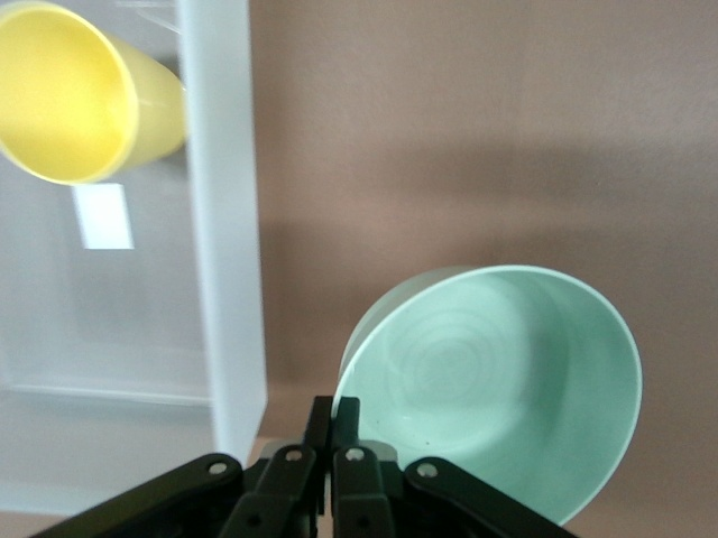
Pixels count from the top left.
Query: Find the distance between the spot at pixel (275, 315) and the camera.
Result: Approx. 31.3 centimetres
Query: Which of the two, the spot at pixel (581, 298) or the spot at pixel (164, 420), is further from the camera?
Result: The spot at pixel (164, 420)
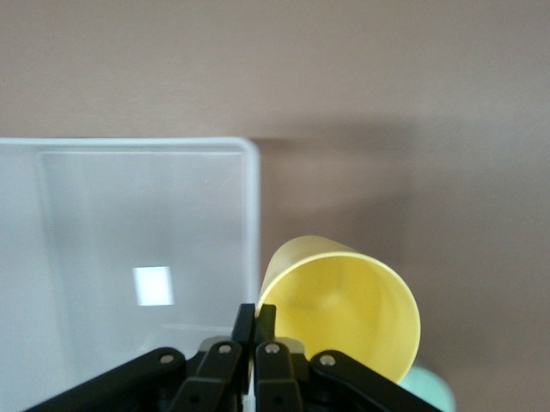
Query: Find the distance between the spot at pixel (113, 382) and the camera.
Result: Approx. 9.8 centimetres
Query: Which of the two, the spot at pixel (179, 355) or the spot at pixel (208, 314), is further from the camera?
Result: The spot at pixel (208, 314)
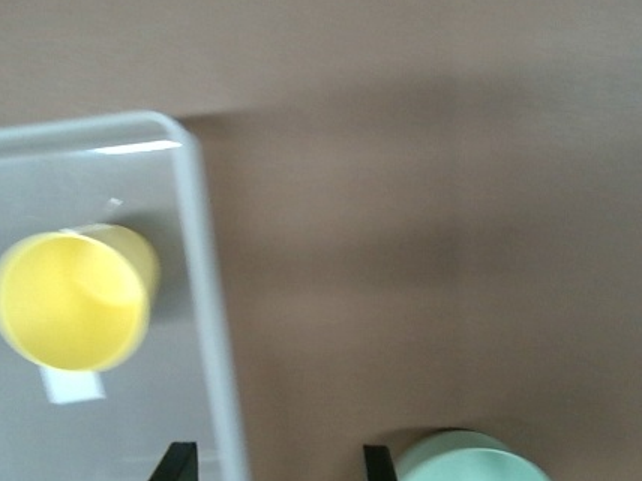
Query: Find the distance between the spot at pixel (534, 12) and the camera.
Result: Approx. 36.3 centimetres
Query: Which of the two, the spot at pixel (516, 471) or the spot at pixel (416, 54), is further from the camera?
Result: The spot at pixel (516, 471)
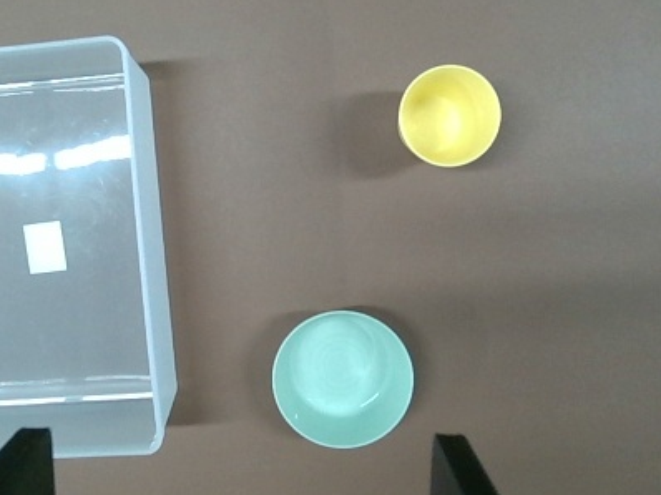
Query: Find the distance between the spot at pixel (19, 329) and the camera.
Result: Approx. 58.2 centimetres
